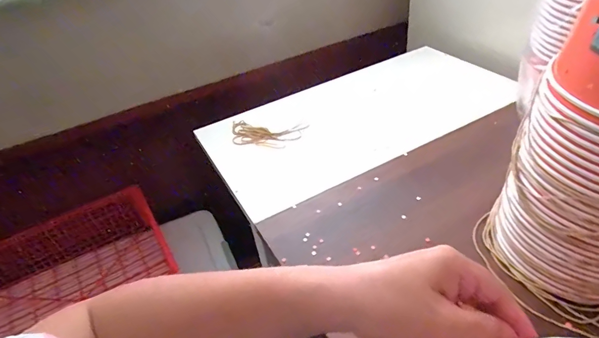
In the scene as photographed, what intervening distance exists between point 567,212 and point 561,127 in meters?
0.08

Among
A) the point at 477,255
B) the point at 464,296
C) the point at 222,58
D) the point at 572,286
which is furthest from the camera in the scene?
the point at 222,58

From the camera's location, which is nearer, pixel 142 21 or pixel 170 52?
pixel 142 21

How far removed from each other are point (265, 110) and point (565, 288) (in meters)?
0.55

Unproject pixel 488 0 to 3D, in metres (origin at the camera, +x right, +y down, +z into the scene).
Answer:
(0.505, -0.450, 1.010)

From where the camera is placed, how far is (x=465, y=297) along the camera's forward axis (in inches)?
9.45

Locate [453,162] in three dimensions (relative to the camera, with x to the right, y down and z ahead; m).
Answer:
(0.231, -0.009, 0.569)

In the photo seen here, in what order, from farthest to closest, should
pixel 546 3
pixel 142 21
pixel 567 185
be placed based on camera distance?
pixel 142 21
pixel 546 3
pixel 567 185

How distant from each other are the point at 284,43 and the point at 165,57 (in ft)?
1.36

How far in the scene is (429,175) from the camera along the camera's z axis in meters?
0.55

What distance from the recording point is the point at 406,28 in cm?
111.7

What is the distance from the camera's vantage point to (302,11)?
1229 millimetres

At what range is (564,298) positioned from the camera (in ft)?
1.26

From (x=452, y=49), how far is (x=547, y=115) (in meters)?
0.87

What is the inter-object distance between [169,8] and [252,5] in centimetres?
29.8

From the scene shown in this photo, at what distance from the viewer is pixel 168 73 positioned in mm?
1091

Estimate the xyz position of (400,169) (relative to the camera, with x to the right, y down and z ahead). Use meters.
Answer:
(0.153, 0.001, 0.571)

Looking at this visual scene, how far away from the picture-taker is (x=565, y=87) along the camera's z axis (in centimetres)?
31.8

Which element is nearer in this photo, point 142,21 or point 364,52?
point 142,21

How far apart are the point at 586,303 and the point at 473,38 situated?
0.90m

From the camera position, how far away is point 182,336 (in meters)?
0.27

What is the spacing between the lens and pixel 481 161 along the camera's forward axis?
559mm

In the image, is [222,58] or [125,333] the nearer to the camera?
[125,333]
